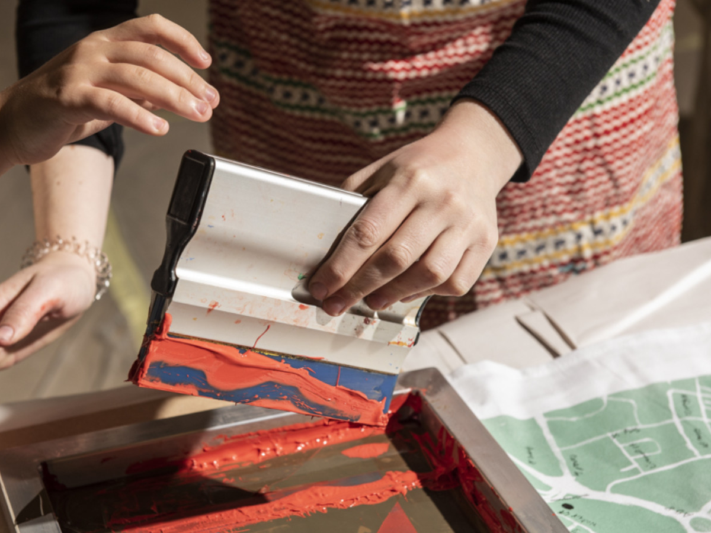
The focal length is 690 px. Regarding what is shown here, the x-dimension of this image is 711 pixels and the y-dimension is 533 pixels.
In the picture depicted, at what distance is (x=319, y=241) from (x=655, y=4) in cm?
39

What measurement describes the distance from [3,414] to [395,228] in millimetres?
390

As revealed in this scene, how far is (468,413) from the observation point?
545mm

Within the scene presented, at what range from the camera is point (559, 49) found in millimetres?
560

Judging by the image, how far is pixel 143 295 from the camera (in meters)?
1.70

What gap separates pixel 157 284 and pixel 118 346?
124 cm

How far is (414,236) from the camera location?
17.7 inches

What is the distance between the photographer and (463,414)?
543 mm

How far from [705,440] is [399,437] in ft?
0.80

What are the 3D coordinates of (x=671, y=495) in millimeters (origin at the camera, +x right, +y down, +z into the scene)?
(232, 169, 520)

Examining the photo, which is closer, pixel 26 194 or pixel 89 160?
pixel 89 160

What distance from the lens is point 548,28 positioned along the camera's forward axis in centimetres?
56

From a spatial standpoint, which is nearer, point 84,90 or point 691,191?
point 84,90

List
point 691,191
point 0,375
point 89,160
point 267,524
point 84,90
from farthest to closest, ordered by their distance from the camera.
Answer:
point 691,191 > point 0,375 > point 89,160 > point 267,524 > point 84,90

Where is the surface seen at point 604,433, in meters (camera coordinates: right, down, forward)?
(0.20, 0.14, 0.58)

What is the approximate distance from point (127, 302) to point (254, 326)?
1.30 meters

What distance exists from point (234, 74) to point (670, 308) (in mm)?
532

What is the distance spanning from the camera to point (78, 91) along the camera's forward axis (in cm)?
37

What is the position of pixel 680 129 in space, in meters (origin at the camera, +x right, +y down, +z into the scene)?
(1.07, -0.45, 2.34)

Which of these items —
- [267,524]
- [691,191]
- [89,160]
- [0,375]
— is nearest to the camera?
[267,524]

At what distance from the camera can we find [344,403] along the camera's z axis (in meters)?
0.48

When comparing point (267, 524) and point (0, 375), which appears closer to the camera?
point (267, 524)

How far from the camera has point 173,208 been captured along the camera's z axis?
400 millimetres
